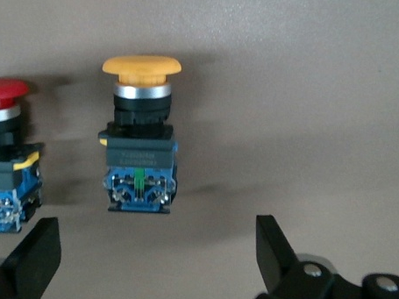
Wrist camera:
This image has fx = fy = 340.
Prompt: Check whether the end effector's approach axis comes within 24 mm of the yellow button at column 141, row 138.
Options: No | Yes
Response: No

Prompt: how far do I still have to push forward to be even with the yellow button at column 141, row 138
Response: 1.0 cm.

